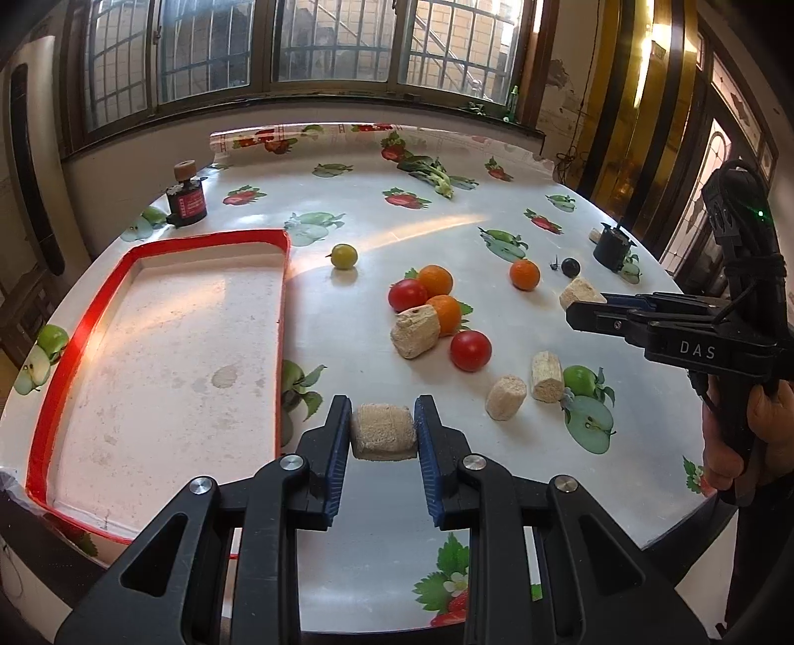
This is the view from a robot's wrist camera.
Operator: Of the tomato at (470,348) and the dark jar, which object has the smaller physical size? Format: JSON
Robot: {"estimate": "tomato"}
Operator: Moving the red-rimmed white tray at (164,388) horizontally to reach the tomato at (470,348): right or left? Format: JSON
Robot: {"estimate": "right"}
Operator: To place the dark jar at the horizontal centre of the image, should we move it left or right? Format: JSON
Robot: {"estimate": "right"}
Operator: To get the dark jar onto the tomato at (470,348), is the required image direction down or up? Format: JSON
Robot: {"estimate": "down"}
